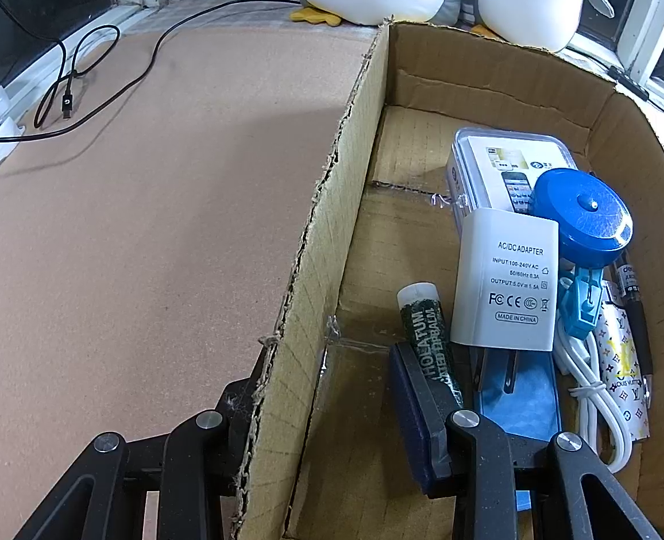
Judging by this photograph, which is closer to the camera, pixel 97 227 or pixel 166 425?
pixel 166 425

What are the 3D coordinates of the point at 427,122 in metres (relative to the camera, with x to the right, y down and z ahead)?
(0.061, -0.094, 0.206)

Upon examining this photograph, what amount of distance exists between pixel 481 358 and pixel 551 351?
0.113 feet

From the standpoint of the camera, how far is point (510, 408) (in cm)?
11.3

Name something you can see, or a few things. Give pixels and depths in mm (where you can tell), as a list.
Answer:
- white cable (599,407)
- clear phone case box (502,160)
- green tube (427,327): 119 mm
- blue round lid (582,218): 113 mm

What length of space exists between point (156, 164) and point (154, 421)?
151mm

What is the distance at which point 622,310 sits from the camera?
0.127 metres

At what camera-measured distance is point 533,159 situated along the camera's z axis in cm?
15.1

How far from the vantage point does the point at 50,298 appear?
14.6 centimetres

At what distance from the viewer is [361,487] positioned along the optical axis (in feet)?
0.354

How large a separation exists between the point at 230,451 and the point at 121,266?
0.125m

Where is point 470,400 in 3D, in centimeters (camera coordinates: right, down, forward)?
(5.2, 4.9, 12.0)

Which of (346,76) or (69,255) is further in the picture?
(346,76)

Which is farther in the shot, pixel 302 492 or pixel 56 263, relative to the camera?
pixel 56 263

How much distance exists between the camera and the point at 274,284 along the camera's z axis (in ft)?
0.504

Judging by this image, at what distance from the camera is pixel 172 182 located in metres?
0.185

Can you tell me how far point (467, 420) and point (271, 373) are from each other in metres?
0.049

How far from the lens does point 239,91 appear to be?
0.233 m
